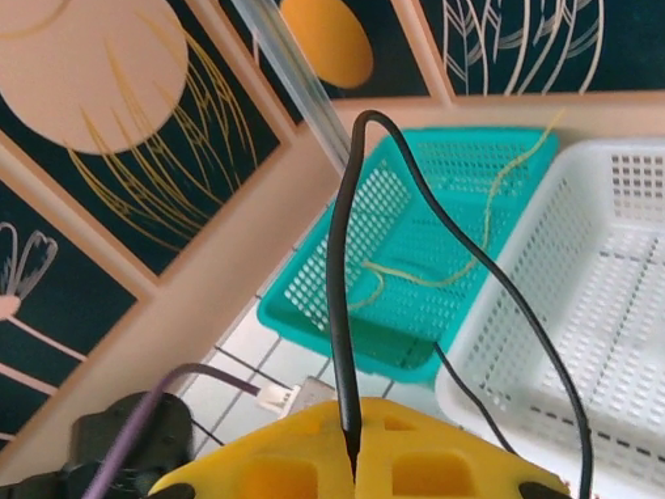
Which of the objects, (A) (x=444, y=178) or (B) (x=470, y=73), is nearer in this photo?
(B) (x=470, y=73)

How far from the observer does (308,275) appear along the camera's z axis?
2.216ft

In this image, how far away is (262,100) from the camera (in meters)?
0.86

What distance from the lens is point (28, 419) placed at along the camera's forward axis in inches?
27.33

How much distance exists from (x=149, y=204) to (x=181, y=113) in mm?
144

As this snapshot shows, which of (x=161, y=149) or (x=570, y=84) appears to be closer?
(x=570, y=84)

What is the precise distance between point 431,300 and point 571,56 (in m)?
0.33

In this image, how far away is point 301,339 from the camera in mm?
568

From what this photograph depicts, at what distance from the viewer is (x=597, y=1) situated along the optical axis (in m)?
0.51

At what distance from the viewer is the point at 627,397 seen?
0.47 metres

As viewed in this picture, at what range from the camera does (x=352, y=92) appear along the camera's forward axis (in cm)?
85.8

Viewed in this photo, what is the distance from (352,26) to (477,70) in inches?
7.71

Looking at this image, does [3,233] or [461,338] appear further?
[3,233]

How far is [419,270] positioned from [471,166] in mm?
159

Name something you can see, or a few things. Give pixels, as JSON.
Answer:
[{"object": "black cable", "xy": [338, 284]}]

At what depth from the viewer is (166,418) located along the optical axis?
31.0 cm

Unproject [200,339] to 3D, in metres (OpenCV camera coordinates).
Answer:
(-0.215, 0.147, 0.853)

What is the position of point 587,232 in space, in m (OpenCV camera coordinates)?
(0.290, -0.020, 0.582)
